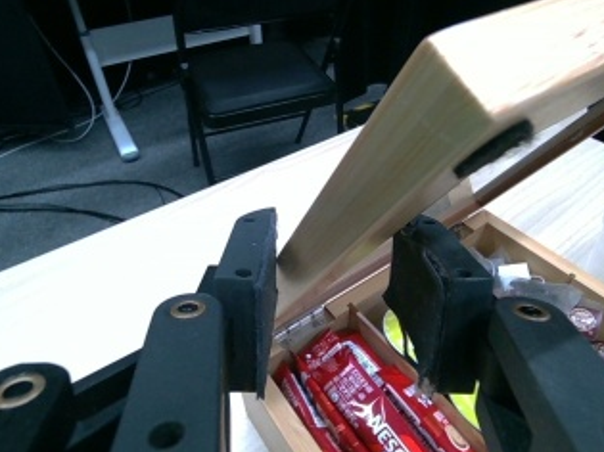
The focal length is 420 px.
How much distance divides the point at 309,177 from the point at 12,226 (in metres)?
1.330

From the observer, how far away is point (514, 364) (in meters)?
0.063

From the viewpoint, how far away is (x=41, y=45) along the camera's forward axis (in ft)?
4.623

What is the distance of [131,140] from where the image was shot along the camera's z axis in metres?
1.742

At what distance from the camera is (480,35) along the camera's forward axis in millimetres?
52

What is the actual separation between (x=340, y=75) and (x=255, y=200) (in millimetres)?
863

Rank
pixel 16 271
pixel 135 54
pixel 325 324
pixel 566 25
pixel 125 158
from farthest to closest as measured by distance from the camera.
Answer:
pixel 135 54 → pixel 125 158 → pixel 16 271 → pixel 325 324 → pixel 566 25

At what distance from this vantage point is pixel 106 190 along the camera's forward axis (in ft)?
5.048

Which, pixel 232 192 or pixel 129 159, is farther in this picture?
pixel 129 159

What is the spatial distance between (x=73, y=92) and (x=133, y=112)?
260 mm

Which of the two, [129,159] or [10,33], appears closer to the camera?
[10,33]

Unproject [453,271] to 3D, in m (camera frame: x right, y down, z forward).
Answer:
(0.029, 0.009, 0.079)

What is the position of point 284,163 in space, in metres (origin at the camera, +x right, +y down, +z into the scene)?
(-0.022, -0.078, 0.523)

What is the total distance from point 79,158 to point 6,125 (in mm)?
306

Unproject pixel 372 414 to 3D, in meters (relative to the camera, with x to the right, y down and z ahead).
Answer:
(0.036, 0.096, 0.212)

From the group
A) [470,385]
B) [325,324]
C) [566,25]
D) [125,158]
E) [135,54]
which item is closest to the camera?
[566,25]

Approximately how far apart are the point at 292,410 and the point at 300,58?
1.278 m

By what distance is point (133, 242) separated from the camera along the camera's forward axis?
0.422 m

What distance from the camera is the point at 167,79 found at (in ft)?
7.441

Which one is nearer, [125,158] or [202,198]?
[202,198]

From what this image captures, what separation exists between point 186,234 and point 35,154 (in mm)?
1667

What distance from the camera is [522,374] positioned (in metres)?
0.061

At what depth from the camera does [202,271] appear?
0.393 meters
